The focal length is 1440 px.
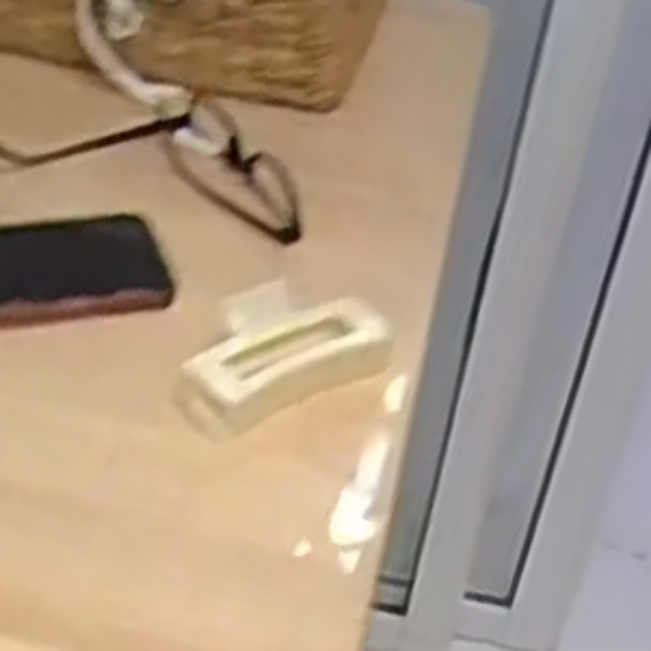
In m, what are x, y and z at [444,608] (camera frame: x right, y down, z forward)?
(0.124, 0.300, 1.546)

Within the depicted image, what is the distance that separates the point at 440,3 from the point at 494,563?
2.278 ft

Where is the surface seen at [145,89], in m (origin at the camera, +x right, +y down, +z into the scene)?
(-0.111, -0.145, 0.885)

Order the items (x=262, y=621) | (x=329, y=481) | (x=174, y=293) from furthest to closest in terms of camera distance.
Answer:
(x=174, y=293)
(x=329, y=481)
(x=262, y=621)

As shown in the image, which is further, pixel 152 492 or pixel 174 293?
pixel 174 293

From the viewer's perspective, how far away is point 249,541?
2.070ft

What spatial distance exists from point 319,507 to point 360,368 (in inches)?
3.18

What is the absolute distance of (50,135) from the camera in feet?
3.00

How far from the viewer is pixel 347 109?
37.23 inches

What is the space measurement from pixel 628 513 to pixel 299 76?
1.00 meters

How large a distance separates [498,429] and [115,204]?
0.76 m

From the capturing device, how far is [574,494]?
1750 millimetres

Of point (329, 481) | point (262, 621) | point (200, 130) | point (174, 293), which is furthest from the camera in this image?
point (200, 130)

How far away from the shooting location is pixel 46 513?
0.62 m

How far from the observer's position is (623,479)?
1.77 m

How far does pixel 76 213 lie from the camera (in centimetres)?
79.6

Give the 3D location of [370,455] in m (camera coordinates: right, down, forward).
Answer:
(0.021, 0.061, 0.685)

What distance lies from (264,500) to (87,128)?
35.1cm

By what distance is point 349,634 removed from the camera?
596mm

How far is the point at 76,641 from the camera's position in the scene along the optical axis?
0.57 m

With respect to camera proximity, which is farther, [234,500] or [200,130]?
[200,130]

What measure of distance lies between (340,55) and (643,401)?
1082 millimetres
